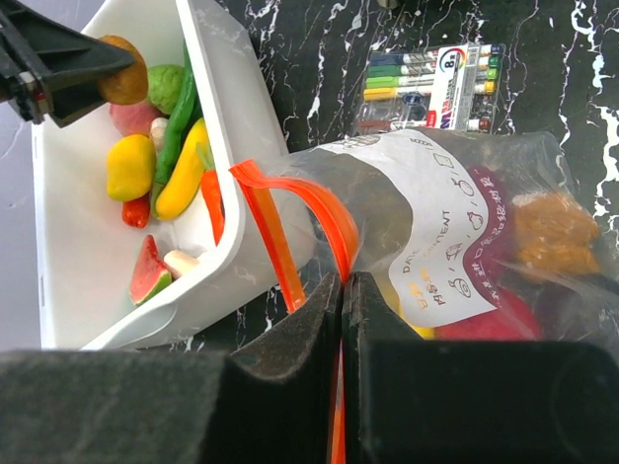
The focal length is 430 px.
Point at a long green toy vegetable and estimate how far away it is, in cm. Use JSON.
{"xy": [186, 103], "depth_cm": 58.0}
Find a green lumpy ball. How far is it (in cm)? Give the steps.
Location: (166, 73)
Edge pixels: (164, 113), (166, 64)
Size in the image = sqrt((166 - 164)**2 + (113 - 64)**2) = 49 px
True size ~ 6.5 cm
Depth = focal length * true size / size in the image = 430 * 6.5 / 49 = 57.0 cm
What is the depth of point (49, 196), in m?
0.529
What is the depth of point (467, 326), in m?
0.182
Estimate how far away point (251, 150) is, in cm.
41.4
